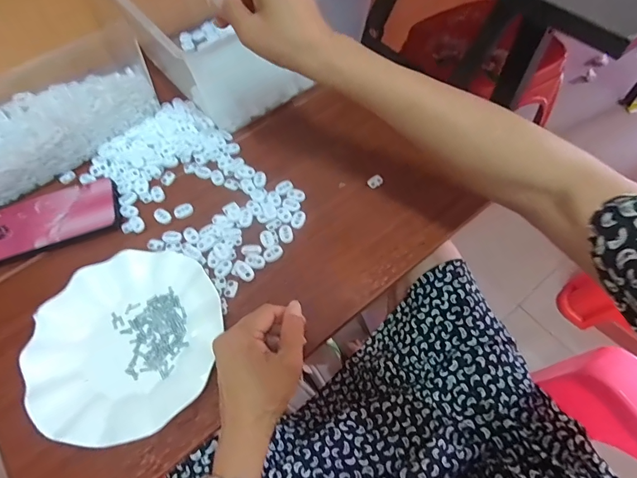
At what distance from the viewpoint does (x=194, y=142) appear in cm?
52.6

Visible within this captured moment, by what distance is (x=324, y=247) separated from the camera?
0.46 meters

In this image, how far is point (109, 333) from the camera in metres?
0.41

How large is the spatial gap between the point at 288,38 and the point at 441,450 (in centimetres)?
43.5

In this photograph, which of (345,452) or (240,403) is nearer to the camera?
(240,403)

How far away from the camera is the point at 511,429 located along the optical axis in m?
0.42

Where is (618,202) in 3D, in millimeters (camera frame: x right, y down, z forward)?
(200, -24, 260)

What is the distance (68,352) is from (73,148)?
0.27 metres

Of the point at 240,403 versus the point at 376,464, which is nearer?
the point at 240,403

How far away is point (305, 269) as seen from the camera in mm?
446

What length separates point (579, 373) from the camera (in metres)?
0.42

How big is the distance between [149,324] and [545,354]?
35.80 inches

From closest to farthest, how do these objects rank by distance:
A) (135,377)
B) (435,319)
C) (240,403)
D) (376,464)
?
(240,403)
(135,377)
(376,464)
(435,319)

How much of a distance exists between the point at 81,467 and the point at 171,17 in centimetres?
62.9

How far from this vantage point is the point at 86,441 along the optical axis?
34.2 centimetres

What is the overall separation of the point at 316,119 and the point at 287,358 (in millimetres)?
339

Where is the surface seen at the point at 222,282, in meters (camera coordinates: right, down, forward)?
(-0.105, 0.048, 0.432)

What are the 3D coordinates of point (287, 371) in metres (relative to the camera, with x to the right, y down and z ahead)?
(-0.027, 0.115, 0.343)

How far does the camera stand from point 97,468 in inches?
13.67

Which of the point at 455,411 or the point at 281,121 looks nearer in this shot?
the point at 455,411

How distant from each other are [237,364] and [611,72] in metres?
1.49

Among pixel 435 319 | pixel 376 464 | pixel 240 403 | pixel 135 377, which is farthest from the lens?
pixel 435 319

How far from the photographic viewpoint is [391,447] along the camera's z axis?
0.46 m
